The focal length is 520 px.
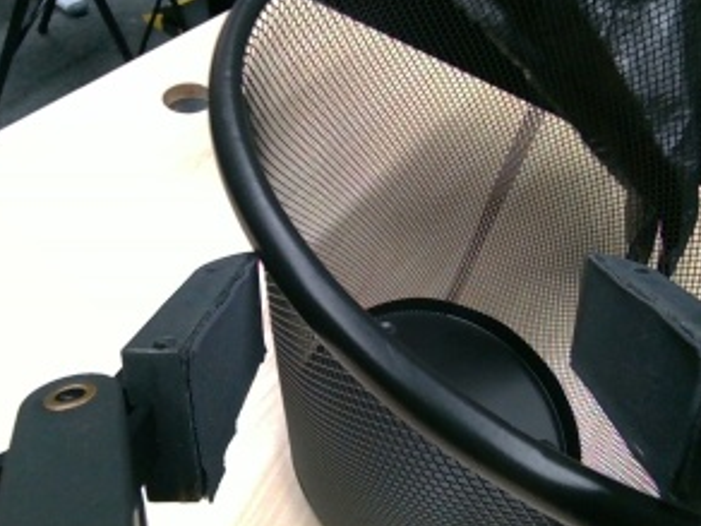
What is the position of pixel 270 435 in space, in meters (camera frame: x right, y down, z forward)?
(-0.051, 0.111, 0.336)

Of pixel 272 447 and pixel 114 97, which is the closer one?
pixel 272 447

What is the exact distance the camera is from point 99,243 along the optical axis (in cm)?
41.2

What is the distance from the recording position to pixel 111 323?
374 millimetres

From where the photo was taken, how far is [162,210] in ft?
1.44

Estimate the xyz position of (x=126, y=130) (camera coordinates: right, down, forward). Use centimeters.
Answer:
(-20.8, -12.3, 49.1)

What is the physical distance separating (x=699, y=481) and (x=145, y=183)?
1.499ft

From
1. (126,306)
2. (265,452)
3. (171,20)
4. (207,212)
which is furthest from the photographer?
(171,20)

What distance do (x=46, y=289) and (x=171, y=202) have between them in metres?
0.12

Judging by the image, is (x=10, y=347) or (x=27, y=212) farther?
(x=27, y=212)

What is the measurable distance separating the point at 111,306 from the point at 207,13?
158.2 cm

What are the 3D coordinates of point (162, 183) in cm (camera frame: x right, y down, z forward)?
(-16.2, -6.9, 45.6)

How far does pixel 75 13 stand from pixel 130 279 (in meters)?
1.64

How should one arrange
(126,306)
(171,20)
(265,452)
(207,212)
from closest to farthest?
1. (265,452)
2. (126,306)
3. (207,212)
4. (171,20)

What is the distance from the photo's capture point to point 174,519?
30.2cm

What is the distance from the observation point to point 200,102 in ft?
1.74

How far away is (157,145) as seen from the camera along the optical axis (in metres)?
0.48

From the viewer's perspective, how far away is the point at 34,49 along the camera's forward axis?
155.1cm

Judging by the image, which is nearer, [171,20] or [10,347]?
[10,347]

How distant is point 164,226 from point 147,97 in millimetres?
171

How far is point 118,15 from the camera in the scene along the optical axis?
5.485ft

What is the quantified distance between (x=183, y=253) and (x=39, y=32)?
5.208 feet

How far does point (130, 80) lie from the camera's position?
0.54 meters
